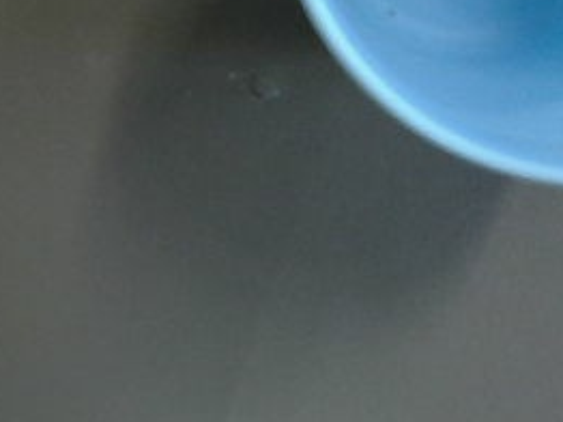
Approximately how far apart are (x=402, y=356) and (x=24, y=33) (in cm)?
10.1

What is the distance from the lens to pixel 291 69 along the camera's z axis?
19.9 centimetres

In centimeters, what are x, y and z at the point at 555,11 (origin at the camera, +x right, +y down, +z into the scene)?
(5.0, -3.7, 19.5)

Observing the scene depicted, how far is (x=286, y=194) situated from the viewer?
8.00 inches

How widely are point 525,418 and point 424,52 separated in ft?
0.26

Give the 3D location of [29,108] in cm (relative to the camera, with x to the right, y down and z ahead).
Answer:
(-5.1, -2.1, 19.8)

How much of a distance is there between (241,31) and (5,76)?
0.159 feet

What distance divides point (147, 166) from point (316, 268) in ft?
0.13

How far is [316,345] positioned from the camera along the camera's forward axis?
0.687 feet

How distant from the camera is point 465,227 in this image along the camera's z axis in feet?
0.68

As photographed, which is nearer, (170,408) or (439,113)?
(439,113)

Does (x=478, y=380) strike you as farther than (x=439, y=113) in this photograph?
Yes

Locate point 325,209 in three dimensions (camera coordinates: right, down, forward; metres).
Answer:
(0.009, 0.000, 0.204)

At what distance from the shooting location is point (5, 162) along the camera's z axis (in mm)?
200

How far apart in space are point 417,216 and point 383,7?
4.2cm

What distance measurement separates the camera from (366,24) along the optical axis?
0.19 meters

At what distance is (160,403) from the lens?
21.1cm

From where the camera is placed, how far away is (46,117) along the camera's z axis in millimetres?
198

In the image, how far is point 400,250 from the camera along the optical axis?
206mm

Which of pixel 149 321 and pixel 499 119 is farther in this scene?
pixel 149 321
